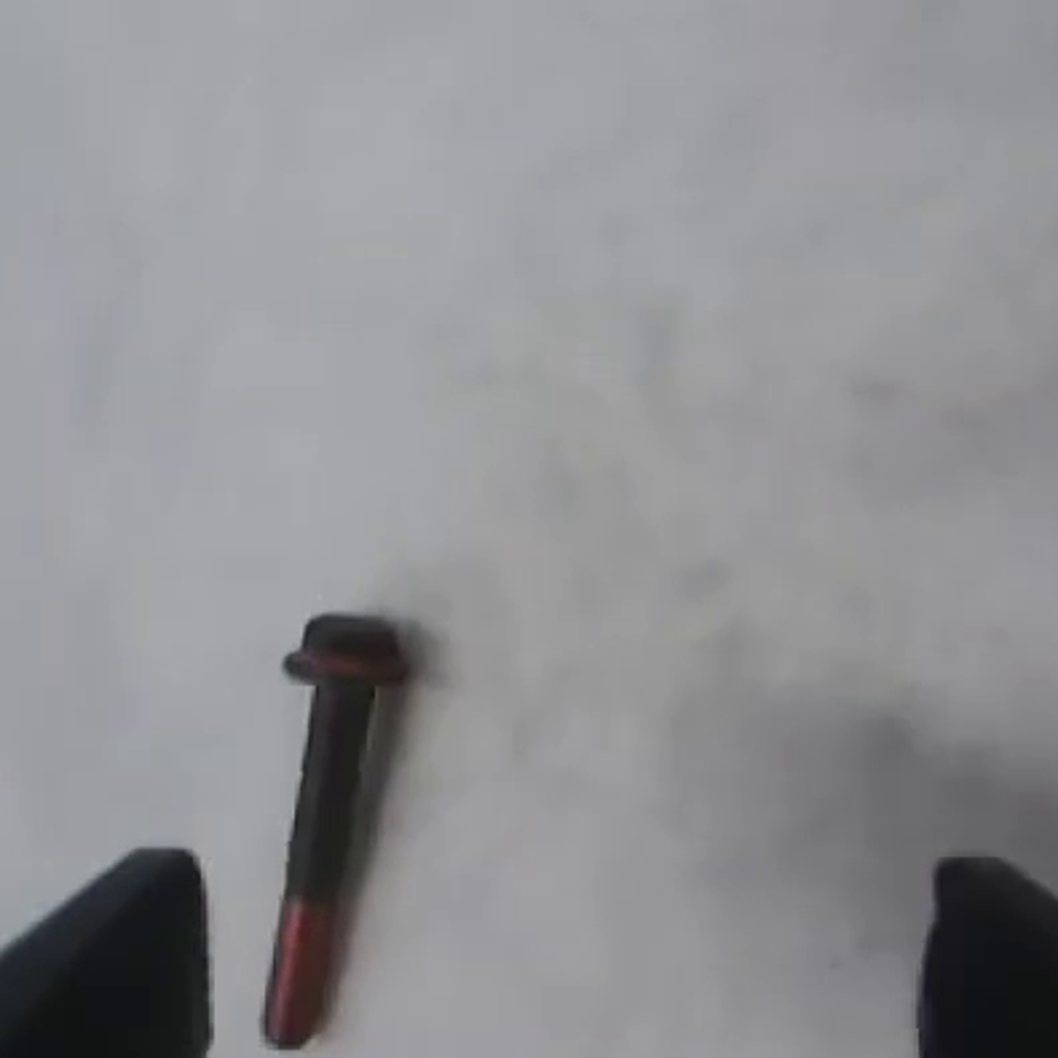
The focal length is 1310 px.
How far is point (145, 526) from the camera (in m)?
0.254
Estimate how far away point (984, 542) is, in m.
0.184
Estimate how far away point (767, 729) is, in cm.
19.8
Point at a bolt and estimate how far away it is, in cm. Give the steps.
Position in the image: (322, 831)
Edges: (265, 991), (359, 617)
Apparent size = √((359 - 265)² + (991 - 617)²) = 386 px
True size ≈ 6.9 cm
Distance from the camera = focal length · true size / apparent size = 1310 · 6.9 / 386 = 23.4 cm
